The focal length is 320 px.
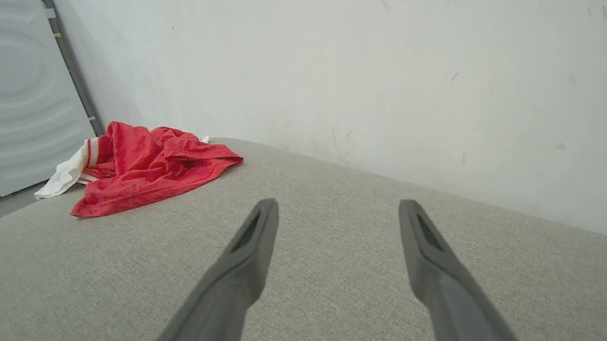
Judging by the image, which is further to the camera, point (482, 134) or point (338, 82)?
point (338, 82)

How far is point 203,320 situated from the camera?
0.228ft

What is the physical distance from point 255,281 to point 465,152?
478mm

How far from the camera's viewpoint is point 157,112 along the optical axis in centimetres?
120.0

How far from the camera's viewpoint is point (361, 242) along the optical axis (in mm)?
302

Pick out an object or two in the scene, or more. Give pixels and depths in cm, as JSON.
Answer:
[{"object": "desk", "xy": [27, 298], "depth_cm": 31.0}, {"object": "garment", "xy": [149, 170], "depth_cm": 47.2}]

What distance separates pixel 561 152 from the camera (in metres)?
0.385

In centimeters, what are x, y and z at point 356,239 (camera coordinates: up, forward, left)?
(-6.7, 30.9, -5.2)

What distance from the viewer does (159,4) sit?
889 millimetres

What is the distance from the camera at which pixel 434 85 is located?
470 millimetres

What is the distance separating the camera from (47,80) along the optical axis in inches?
55.08

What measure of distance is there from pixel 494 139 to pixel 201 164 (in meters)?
0.434

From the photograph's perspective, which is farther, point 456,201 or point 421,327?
point 456,201

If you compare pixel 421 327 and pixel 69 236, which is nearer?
pixel 421 327

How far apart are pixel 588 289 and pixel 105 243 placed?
454 millimetres

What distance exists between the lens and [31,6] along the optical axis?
1.300 m

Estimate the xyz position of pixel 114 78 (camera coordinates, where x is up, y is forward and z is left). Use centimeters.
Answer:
(36.6, 133.8, 75.0)

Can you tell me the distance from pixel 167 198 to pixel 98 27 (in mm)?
1151
